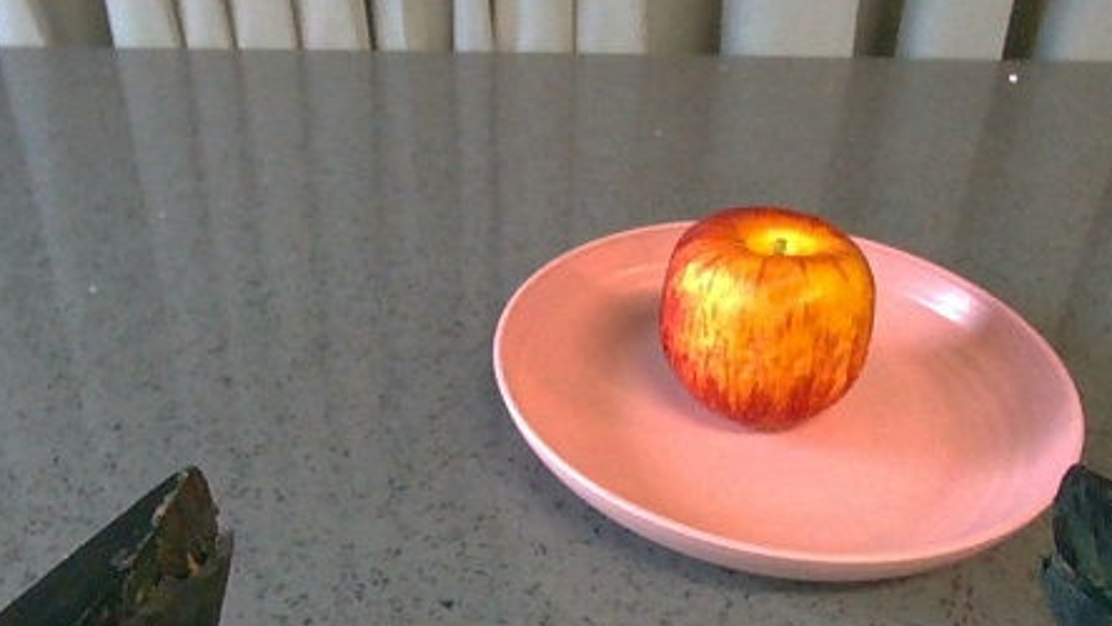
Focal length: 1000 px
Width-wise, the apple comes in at 2.7 inches.
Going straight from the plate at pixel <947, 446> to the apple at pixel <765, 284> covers 3.5 inches.
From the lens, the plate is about 13.1 inches away.
